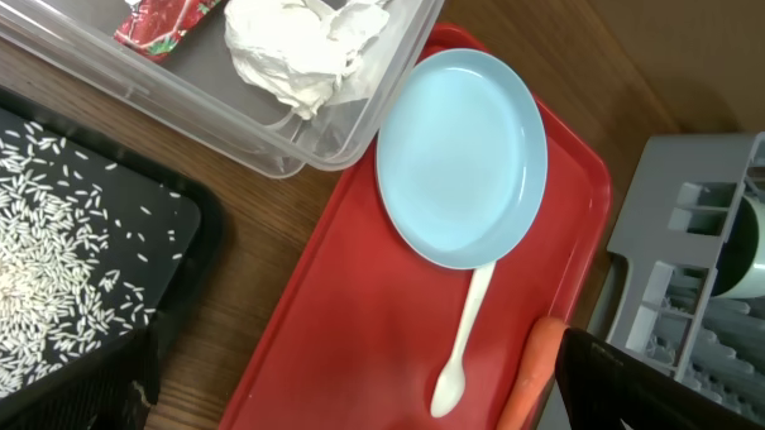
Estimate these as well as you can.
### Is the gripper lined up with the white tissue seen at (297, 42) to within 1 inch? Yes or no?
No.

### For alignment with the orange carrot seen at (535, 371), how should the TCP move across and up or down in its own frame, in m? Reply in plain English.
In gripper coordinates, pointing the fingers straight at the orange carrot seen at (535, 371) calls for a shift of 0.169 metres to the right and 0.248 metres down.

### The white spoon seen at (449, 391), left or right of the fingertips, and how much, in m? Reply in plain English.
Measured sideways from the fingers, the position of the white spoon seen at (449, 391) is 0.080 metres to the right.

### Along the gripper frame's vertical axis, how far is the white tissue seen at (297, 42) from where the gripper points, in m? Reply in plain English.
The up/down offset of the white tissue seen at (297, 42) from the tool axis, in the tool frame, is 0.052 metres up.

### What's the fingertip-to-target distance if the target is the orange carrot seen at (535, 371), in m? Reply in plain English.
The gap between the jaw tips and the orange carrot seen at (535, 371) is about 0.368 metres.

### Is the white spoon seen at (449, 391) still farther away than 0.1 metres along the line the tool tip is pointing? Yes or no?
Yes.

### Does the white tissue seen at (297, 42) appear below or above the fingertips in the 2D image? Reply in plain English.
The white tissue seen at (297, 42) appears above the fingertips in the 2D image.

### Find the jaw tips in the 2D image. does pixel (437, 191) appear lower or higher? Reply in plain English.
Pixel (437, 191) is higher in the 2D image.

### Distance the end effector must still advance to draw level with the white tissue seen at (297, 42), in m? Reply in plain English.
Along where the gripper points, the separation between its tips and the white tissue seen at (297, 42) is 0.186 metres.

